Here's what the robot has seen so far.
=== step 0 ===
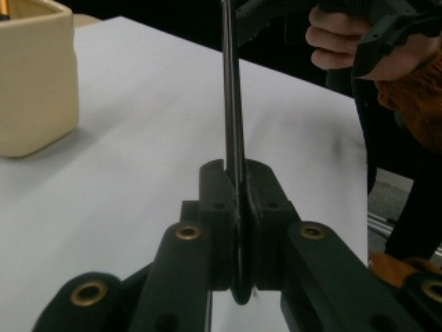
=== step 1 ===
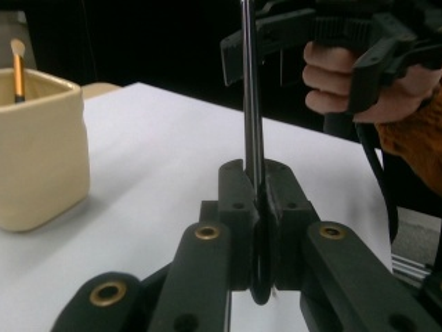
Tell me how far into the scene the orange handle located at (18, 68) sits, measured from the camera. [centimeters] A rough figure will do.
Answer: Roughly 26 cm
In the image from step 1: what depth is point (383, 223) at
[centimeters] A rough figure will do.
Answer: Roughly 33 cm
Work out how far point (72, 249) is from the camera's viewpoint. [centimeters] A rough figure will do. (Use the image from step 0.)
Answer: Roughly 19 cm
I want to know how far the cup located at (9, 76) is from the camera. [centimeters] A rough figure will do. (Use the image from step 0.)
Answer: Roughly 19 cm
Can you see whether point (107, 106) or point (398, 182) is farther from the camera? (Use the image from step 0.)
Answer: Point (398, 182)
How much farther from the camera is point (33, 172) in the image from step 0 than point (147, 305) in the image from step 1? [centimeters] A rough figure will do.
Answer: 17 cm
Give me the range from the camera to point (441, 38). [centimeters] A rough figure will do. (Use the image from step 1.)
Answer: Roughly 17 cm
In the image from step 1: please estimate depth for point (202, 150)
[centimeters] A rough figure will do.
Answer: Roughly 42 cm
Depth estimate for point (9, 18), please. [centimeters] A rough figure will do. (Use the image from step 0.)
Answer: Roughly 23 cm
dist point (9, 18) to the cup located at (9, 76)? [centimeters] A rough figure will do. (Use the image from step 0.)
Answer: Roughly 8 cm
